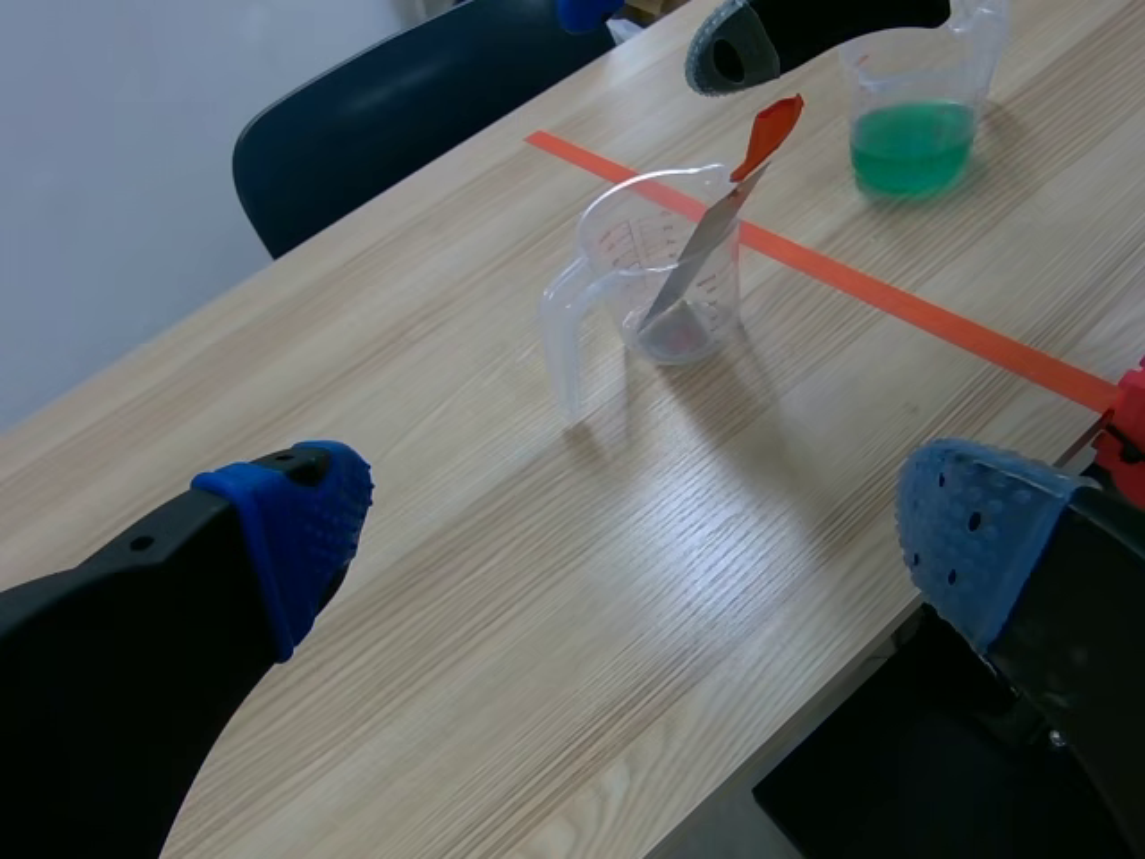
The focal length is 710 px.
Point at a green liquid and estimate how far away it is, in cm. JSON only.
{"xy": [907, 147], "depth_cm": 44.5}
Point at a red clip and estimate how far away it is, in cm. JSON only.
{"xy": [1119, 446], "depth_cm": 32.2}
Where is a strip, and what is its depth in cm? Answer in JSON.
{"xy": [1060, 376], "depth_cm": 35.3}
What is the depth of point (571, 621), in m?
0.344
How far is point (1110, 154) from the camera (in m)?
0.441
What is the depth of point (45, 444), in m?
0.563
